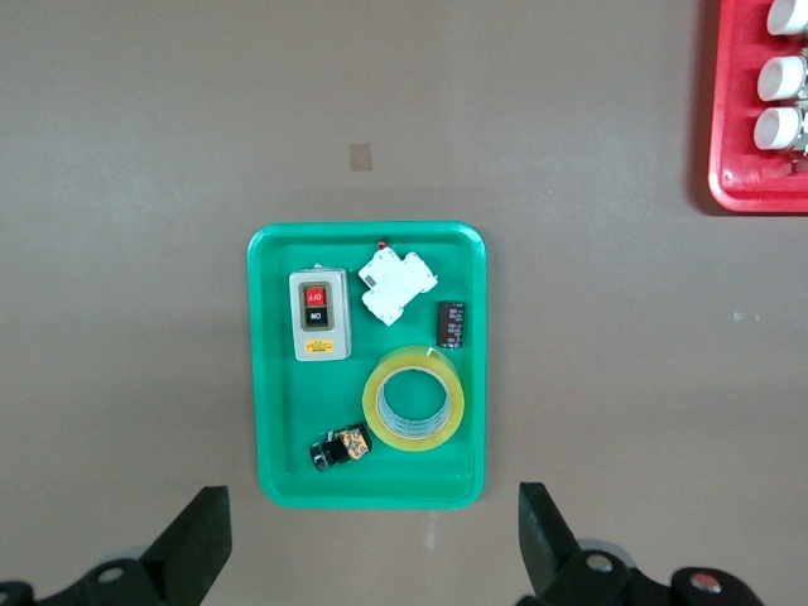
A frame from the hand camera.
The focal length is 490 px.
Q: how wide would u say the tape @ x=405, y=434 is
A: 10.9cm
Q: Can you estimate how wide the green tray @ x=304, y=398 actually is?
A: 26.4cm
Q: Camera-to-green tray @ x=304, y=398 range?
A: 59.0cm
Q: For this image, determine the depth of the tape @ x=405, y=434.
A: 54.4cm
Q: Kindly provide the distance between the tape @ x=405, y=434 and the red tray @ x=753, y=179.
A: 47.0cm
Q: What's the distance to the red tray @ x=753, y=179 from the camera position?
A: 52.7cm
